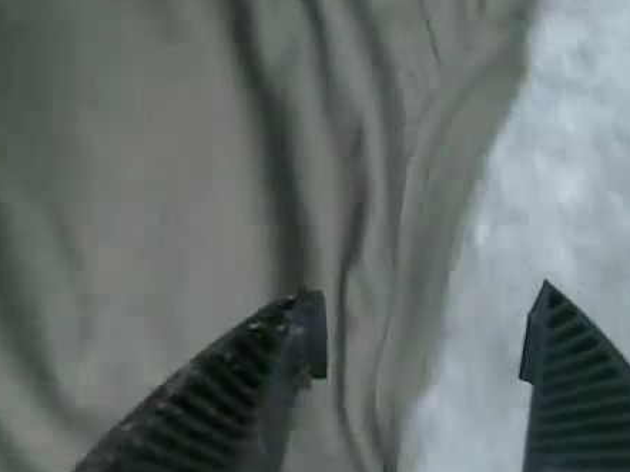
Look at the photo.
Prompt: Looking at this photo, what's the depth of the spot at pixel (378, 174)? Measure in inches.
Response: 7.7 inches

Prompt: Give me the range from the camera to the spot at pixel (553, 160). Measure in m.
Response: 0.200 meters

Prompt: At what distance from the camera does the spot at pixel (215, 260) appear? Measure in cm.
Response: 20.1 centimeters

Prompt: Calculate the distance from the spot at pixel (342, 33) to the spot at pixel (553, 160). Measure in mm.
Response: 76 millimeters

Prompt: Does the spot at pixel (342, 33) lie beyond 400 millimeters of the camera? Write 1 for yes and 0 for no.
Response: 0

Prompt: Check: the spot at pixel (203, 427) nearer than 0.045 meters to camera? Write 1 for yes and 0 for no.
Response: 0

